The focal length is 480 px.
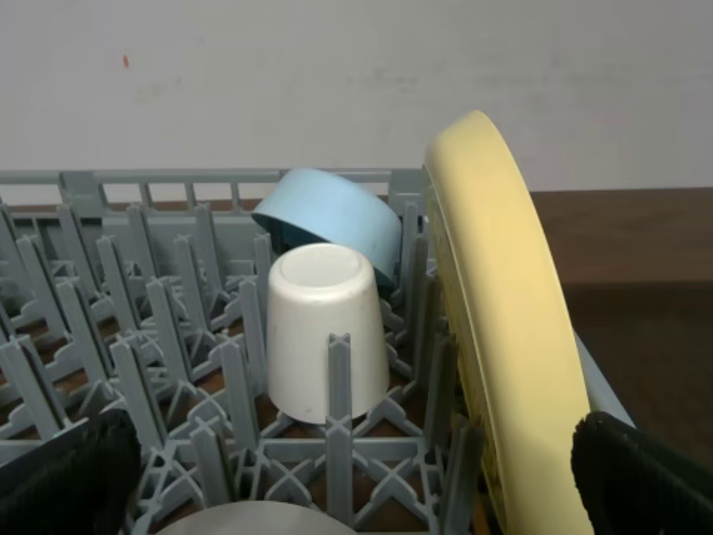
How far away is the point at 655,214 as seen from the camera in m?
0.580

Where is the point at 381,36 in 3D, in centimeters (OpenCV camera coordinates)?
(2.7, -25.0, 52.2)

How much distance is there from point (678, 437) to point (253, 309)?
271mm

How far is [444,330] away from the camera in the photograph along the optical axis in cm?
28.2

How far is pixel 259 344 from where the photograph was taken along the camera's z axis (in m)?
0.295

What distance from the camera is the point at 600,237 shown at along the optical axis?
528 millimetres

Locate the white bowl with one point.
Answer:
[262,522]

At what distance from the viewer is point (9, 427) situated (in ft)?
0.925

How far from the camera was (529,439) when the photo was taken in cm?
12.3

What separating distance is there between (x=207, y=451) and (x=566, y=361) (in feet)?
0.455

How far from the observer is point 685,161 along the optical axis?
61.8 cm

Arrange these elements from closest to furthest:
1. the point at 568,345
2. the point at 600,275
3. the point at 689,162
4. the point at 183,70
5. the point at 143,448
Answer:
the point at 568,345, the point at 143,448, the point at 600,275, the point at 183,70, the point at 689,162

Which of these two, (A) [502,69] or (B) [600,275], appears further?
(A) [502,69]

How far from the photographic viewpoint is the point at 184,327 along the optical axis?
1.178 ft

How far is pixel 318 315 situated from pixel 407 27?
40.3 centimetres

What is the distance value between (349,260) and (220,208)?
0.210m

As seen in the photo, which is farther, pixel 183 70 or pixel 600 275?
pixel 183 70

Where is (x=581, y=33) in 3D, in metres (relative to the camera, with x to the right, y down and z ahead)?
(0.249, -0.259, 0.533)
